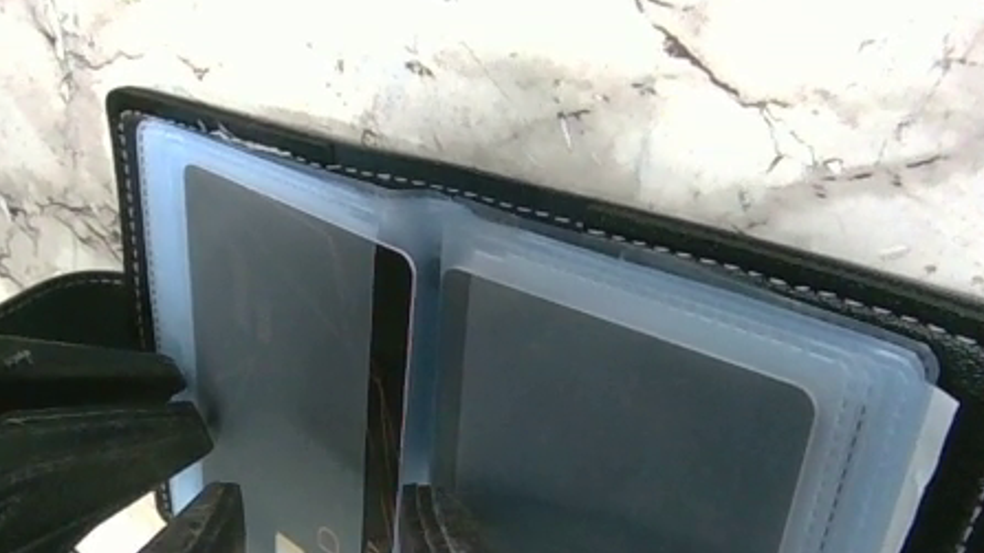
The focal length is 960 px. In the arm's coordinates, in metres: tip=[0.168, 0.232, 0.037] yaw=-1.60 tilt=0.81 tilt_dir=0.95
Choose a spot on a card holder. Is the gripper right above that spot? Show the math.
Card holder: at (734, 421)
Where the gripper would land: (379, 466)
Offset right in the image ~ 0.055 m
Offset up in the image ~ 0.029 m
Image right, in the arm's axes = (cos(yaw), sin(yaw)) = (cos(-1.60), sin(-1.60)) = (-0.029, -1.000)
Image up, in the arm's axes = (-sin(yaw), cos(yaw)) = (1.000, -0.029)
Move = offset right * image right + offset up * image up = 0.055 * (-0.029, -1.000) + 0.029 * (1.000, -0.029) = (0.027, -0.056) m
Target = tip + move = (0.168, 0.232) + (0.027, -0.056) = (0.195, 0.176) m
Length of the move = sqrt(0.027**2 + (-0.056)**2) = 0.062 m
Lined up (within 0.02 m)? 0.062 >= 0.02, so no
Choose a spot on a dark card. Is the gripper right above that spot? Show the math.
Dark card: at (300, 287)
Where the gripper would land: (379, 466)
Offset right in the image ~ -0.017 m
Offset up in the image ~ 0.028 m
Image right, in the arm's axes = (cos(yaw), sin(yaw)) = (cos(-1.60), sin(-1.60)) = (-0.029, -1.000)
Image up, in the arm's axes = (-sin(yaw), cos(yaw)) = (1.000, -0.029)
Move = offset right * image right + offset up * image up = -0.017 * (-0.029, -1.000) + 0.028 * (1.000, -0.029) = (0.028, 0.016) m
Target = tip + move = (0.168, 0.232) + (0.028, 0.016) = (0.196, 0.248) m
Length of the move = sqrt(0.028**2 + 0.016**2) = 0.032 m
Lined up (within 0.02 m)? 0.032 >= 0.02, so no
